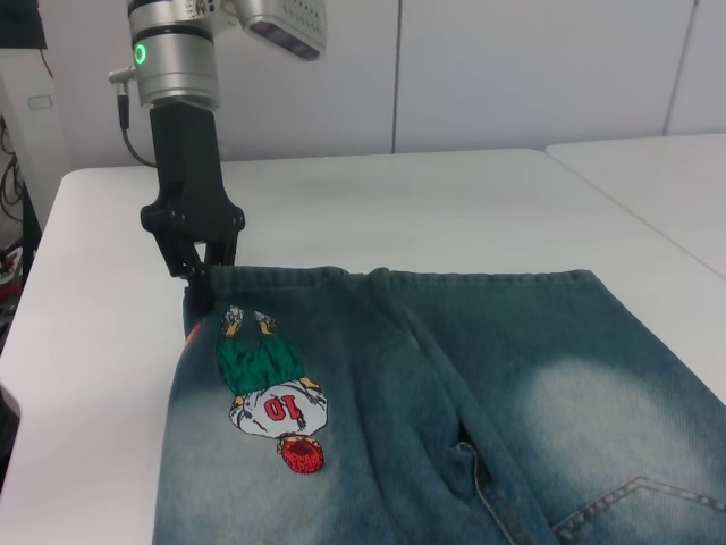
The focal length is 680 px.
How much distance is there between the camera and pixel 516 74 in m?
0.853

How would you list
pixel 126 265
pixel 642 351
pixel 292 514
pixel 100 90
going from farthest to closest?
1. pixel 100 90
2. pixel 126 265
3. pixel 642 351
4. pixel 292 514

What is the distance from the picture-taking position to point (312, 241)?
64.1 centimetres

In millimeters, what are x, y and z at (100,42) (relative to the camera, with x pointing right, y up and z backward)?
(-290, 249, -745)

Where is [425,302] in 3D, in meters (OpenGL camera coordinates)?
(0.043, -0.022, -0.531)

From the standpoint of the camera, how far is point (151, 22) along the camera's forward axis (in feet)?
1.458

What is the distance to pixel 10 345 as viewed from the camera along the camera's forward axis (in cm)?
48.9

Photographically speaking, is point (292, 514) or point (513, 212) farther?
point (513, 212)

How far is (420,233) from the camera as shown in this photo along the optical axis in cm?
66.0

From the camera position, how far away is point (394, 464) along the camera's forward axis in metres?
0.383

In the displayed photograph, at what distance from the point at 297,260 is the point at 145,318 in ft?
0.468

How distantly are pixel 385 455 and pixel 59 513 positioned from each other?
17.3 centimetres

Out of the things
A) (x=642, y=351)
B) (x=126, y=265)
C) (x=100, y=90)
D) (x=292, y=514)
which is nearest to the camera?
(x=292, y=514)

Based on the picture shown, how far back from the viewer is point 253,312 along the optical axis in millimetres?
516

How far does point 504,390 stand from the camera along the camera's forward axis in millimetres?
448

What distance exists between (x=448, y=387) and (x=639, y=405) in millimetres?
121

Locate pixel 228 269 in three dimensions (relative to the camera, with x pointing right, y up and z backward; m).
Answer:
(-0.112, 0.004, -0.544)

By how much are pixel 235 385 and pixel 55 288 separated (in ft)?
0.692

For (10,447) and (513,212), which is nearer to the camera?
(10,447)

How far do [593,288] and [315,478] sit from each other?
29.4 centimetres

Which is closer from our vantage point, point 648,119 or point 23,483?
point 23,483

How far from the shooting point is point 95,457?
393 mm

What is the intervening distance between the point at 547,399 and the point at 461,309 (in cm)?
11.0
